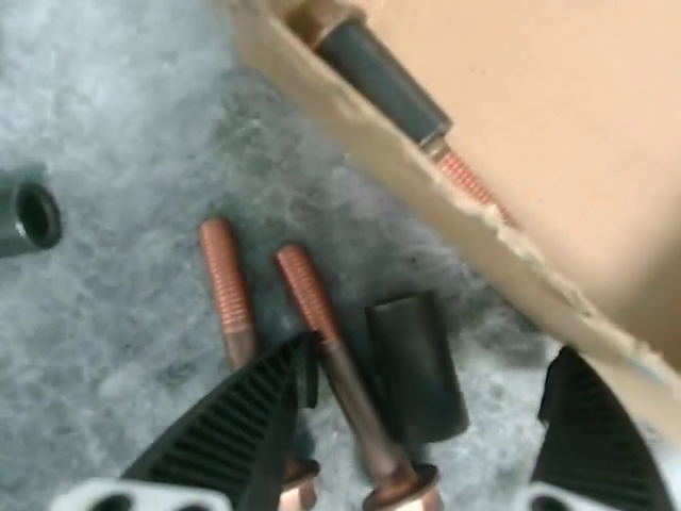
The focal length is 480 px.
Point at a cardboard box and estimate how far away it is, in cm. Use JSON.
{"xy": [563, 97], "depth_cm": 13.6}
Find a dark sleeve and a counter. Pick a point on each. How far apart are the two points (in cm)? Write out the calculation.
Dark sleeve: at (415, 368), depth ≈ 11.8 cm
Counter: at (96, 97), depth ≈ 13.5 cm
Gap in the image plane ≈ 11.3 cm
Depth gap = 13.5 − 11.8 = 1.7 cm
Straight-line distance = √(gap in the image plane² + depth gap²) = √(11.3² + 1.7²) = 11.4 cm
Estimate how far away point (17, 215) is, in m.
0.12
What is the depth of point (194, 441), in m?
0.09
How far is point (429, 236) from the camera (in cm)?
13.3
